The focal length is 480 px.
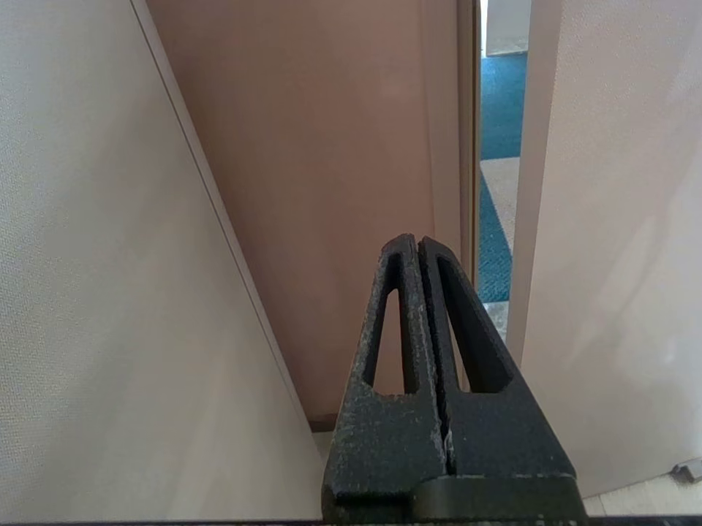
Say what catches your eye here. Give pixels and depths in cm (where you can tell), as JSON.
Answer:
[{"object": "light wall panel", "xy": [36, 256]}, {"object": "doorstop", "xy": [690, 469], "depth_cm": 77.5}]

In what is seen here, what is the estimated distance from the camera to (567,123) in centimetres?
35.5

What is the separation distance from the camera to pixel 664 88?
1.136 ft

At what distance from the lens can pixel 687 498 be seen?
2.531 feet

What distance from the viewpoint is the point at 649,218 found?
1.391ft

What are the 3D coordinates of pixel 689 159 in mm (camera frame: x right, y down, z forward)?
(286, -88, 388)

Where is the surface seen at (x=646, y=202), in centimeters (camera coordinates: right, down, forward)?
(26.4, -5.4, 41.2)

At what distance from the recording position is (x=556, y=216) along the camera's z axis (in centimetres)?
41.0

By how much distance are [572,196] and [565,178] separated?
0.021 m

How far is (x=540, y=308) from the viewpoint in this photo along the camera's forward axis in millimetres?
482

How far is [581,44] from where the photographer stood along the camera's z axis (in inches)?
12.59

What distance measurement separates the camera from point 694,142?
1.243 feet
